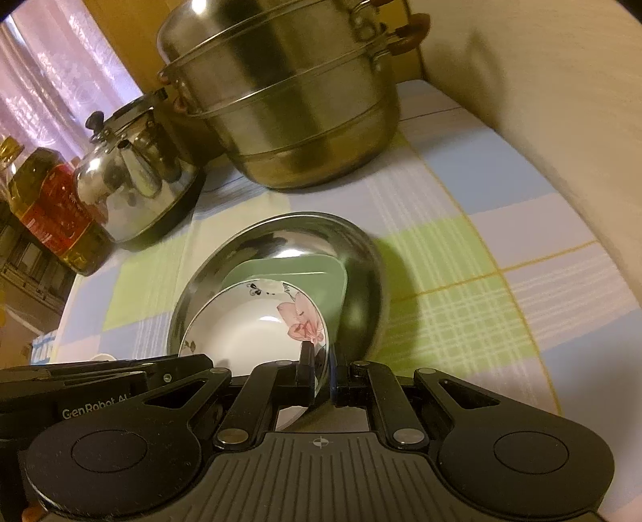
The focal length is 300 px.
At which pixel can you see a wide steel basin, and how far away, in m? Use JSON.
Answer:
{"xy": [297, 218], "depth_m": 0.297}

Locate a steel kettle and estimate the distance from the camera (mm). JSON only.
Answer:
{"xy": [137, 181], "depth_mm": 357}

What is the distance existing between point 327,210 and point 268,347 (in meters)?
0.210

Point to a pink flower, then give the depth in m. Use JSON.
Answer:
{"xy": [303, 320], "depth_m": 0.167}

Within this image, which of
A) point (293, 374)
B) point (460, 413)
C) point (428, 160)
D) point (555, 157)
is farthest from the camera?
point (428, 160)

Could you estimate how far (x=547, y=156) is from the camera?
24.2cm

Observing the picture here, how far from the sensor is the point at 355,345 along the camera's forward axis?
208 mm

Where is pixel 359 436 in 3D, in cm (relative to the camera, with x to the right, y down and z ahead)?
(0.9, 3.4, 5.7)

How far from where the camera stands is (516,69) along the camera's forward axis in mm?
219

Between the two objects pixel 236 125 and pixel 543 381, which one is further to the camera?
pixel 236 125

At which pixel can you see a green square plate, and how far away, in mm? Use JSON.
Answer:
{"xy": [325, 277], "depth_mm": 269}

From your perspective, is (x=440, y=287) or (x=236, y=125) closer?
(x=440, y=287)

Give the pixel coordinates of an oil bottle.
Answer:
(48, 201)

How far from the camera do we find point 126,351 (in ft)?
1.114

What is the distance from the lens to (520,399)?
16.2 centimetres

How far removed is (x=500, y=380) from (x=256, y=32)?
0.353 meters

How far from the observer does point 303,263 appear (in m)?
0.288

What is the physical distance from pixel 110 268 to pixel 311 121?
1.538 feet

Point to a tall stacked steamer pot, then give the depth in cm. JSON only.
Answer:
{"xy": [289, 100], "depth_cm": 26.6}

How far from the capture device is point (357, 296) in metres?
0.232

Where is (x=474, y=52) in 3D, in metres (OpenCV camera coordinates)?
(0.210, -0.301, 0.277)

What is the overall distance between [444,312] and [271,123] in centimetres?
25.3

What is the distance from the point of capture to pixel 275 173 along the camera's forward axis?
0.348 m
